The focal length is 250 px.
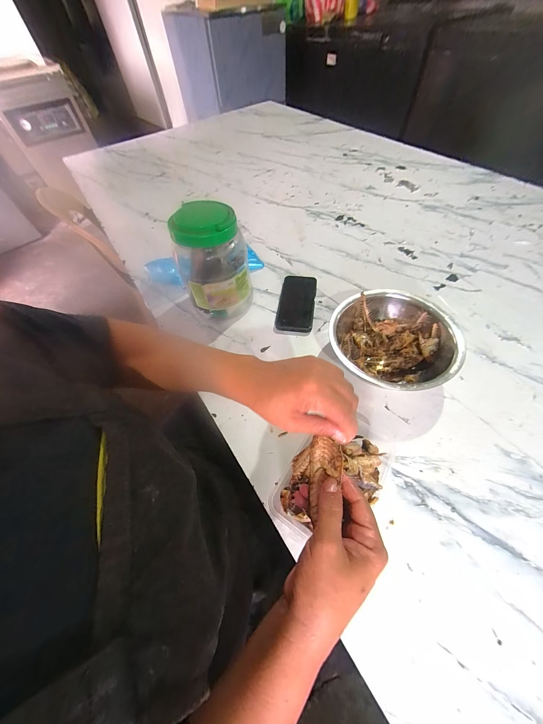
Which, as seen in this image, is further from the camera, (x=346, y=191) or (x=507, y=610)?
(x=346, y=191)

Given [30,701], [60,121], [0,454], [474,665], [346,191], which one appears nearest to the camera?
[30,701]

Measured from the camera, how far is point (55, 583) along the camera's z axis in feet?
0.417

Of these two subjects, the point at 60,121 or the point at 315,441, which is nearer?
the point at 315,441

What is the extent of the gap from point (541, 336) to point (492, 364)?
14.3 cm

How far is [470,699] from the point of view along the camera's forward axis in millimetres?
258

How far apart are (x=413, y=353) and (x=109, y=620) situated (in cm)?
50.3

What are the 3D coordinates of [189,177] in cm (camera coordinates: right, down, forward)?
(-34.0, -76.6, 103.2)

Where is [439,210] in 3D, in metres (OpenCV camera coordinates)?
(0.523, -0.472, 0.773)

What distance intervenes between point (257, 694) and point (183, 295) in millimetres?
618

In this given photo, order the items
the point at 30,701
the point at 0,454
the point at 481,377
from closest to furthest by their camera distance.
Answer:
the point at 30,701, the point at 0,454, the point at 481,377

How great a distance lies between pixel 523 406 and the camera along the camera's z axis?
16.57 inches

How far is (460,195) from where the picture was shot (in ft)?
2.706

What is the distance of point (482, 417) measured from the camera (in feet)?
1.366

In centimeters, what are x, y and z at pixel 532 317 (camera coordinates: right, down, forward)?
(55.2, -9.4, 52.5)

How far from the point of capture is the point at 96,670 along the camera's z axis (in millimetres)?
112

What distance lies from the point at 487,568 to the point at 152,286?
30.74 inches

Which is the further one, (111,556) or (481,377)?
(481,377)

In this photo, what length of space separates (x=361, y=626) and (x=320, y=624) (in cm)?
17.8

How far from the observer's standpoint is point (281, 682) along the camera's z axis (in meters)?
0.174

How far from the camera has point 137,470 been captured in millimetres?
180

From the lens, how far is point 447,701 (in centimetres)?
25.8

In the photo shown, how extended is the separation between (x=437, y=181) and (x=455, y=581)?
113.5 centimetres
